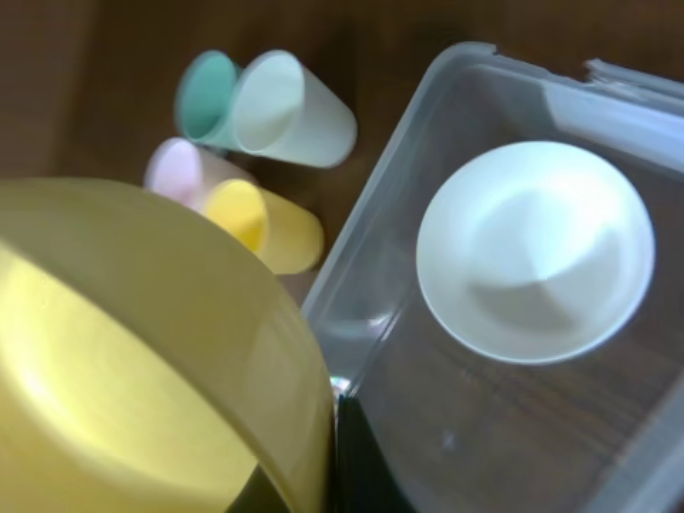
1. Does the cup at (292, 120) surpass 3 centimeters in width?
yes
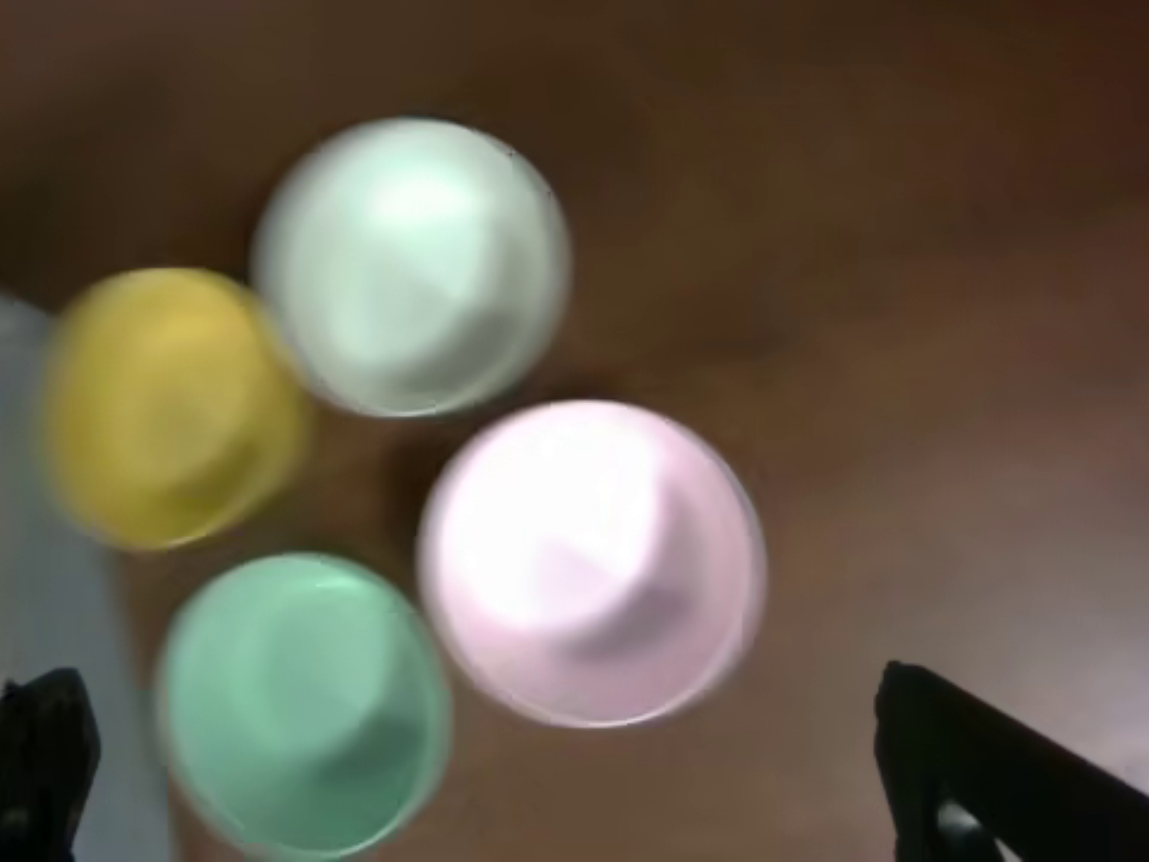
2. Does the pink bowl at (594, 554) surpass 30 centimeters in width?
no
